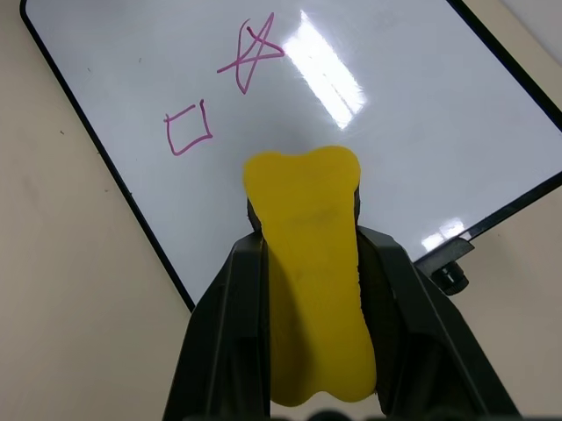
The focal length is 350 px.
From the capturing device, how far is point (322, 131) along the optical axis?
0.560 feet

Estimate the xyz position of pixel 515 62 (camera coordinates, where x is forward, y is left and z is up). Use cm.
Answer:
(15.0, -10.5, 6.5)

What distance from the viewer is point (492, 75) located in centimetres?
15.3

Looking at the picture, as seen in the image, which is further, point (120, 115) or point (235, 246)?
point (120, 115)

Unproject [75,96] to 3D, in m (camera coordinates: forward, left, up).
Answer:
(0.207, 0.121, 0.069)

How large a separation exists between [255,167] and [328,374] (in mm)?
54

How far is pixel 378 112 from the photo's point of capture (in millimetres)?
164

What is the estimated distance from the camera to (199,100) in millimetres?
187

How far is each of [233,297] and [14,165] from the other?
231 millimetres

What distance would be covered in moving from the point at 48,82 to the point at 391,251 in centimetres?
24.1

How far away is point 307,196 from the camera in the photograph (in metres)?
0.088

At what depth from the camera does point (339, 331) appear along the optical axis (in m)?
0.078

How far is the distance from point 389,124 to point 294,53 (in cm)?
6.0

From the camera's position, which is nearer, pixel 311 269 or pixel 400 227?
pixel 311 269

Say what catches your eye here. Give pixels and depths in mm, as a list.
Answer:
- single yellow eraser (311, 272): 82 mm

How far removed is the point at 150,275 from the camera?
0.202 metres

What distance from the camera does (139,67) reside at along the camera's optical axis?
0.646 feet

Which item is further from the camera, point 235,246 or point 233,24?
point 233,24
